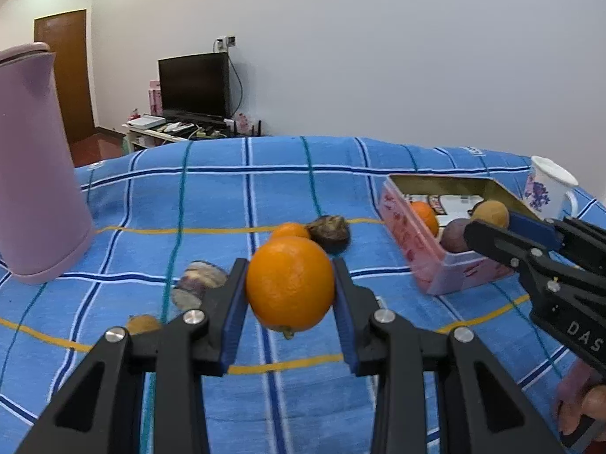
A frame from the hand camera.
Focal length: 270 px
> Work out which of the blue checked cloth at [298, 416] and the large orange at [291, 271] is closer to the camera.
large orange
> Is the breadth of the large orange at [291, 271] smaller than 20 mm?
no
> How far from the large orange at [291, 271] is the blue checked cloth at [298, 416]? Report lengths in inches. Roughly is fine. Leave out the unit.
4
